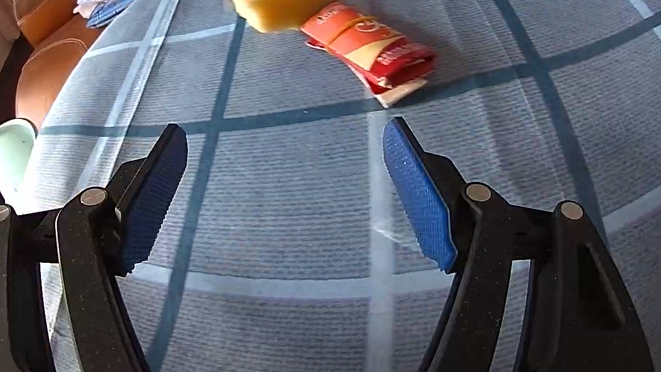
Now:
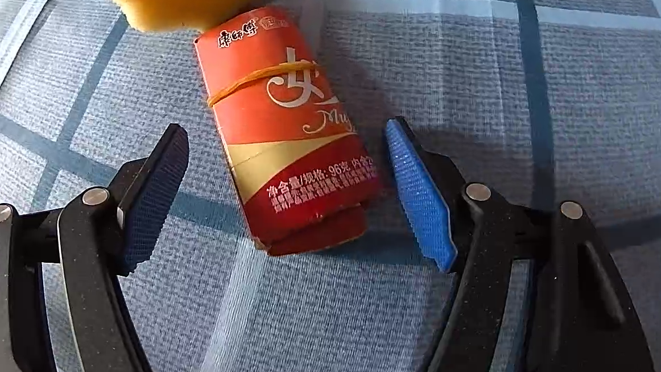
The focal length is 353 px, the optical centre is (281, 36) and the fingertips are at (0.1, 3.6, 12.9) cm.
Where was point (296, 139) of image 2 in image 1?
[382, 39]
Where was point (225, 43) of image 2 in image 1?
[322, 20]
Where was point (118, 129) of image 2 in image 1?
[261, 94]
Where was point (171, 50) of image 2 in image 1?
[281, 45]
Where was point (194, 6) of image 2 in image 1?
[293, 12]
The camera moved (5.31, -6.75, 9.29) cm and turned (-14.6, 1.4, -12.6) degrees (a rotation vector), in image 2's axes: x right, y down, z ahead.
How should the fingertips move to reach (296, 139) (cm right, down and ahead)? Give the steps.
Match in image 1: (382, 39)
Lens distortion: small
Corrected for the turn = (382, 39) rotated by (14.6, -1.4, 12.6) degrees = (382, -30)
Shift in y = -30 - 139 = -169 px
Pixels from centre = -30 - 36 = -66 px
Depth = (focal length * move down - pixels from centre * move ahead) / shift = (353 * (-6.75) - (-66) * 9.29) / (-169) = (-2382.75 - (-613.14)) / (-169) = -1769.61 / (-169) = 10.5 cm
Right of the camera = (x - centre x) * depth / focal length = (296 - 281) * 10.5 / 353 = 0.4 cm
Down from the camera = (y - centre y) * depth / focal length = (139 - 36) * 10.5 / 353 = 3.1 cm
From the fingertips = (right, down, depth) - fingertips = (0.4, 3.1, 10.5) - (0.1, 3.6, 12.9) = (0.3, -0.5, -2.4) cm
Between the fingers? maybe
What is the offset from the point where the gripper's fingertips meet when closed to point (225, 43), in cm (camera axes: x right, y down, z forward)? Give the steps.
Match in image 1: (322, 20)
Lens distortion: small
Corrected for the turn = (322, 20) rotated by (14.6, -1.4, 12.6) degrees = (328, -63)
Shift in y = -63 - 43 = -106 px
Pixels from centre = -63 - 36 = -99 px
Depth = (focal length * move down - pixels from centre * move ahead) / shift = (353 * (-6.75) - (-99) * 9.29) / (-106) = (-2382.75 - (-919.71)) / (-106) = -1463.04 / (-106) = 13.8 cm
Right of the camera = (x - centre x) * depth / focal length = (225 - 281) * 13.8 / 353 = -2.2 cm
Down from the camera = (y - centre y) * depth / focal length = (43 - 36) * 13.8 / 353 = 0.3 cm
From the fingertips = (right, down, depth) - fingertips = (-2.2, 0.3, 13.8) - (0.1, 3.6, 12.9) = (-2.3, -3.3, 0.9) cm
Between the fingers? no
